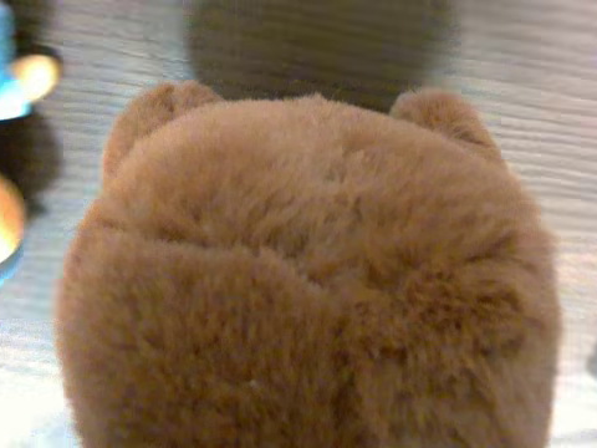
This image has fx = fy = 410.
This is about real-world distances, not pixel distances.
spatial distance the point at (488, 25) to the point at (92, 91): 12 cm
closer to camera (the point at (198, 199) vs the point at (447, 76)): the point at (198, 199)
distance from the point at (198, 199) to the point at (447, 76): 9 cm
